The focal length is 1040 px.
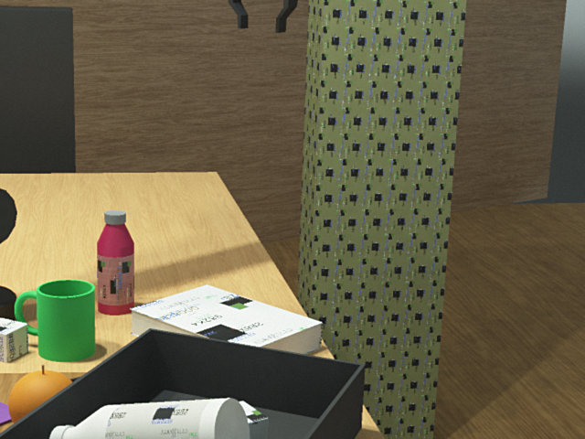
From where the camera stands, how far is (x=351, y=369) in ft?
3.69

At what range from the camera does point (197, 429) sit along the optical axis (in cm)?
87.4

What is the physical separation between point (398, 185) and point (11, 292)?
1502 millimetres

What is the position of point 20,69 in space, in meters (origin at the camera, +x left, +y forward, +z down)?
(0.664, 2.530, -0.365)

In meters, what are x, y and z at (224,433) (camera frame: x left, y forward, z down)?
(0.058, 0.881, 0.182)

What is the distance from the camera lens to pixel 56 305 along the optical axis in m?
1.27

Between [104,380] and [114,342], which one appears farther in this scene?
[114,342]

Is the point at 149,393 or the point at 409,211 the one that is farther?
the point at 409,211

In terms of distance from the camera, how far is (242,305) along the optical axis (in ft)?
4.62

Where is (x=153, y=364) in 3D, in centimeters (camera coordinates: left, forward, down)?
(16.3, 120.9, 16.9)

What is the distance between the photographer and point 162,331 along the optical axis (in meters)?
1.20

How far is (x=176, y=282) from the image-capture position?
5.283ft

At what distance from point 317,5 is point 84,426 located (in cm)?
189.9

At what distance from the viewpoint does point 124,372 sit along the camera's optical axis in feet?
3.77

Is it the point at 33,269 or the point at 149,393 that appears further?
the point at 33,269

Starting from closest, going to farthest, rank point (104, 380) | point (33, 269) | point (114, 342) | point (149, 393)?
point (104, 380)
point (149, 393)
point (114, 342)
point (33, 269)

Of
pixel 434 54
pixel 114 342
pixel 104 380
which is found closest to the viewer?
pixel 104 380

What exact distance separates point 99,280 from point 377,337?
4.974ft

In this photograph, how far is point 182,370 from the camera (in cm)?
119.8

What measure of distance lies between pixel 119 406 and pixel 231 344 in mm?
249

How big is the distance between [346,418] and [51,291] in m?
0.46

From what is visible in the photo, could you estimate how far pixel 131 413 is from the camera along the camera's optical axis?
0.92m

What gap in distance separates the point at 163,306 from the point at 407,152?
1461mm
